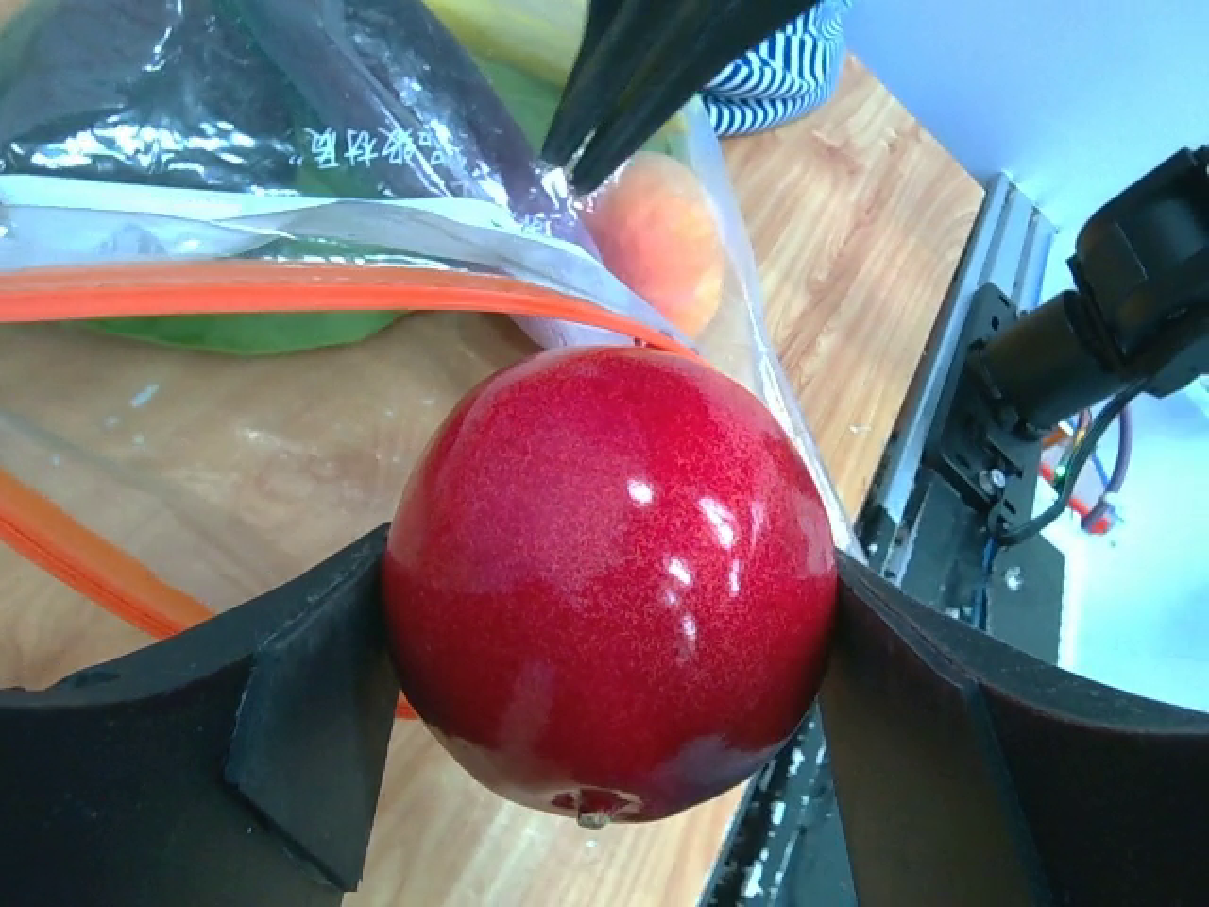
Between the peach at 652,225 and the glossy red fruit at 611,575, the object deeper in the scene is the peach.
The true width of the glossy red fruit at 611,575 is 6.8 cm.
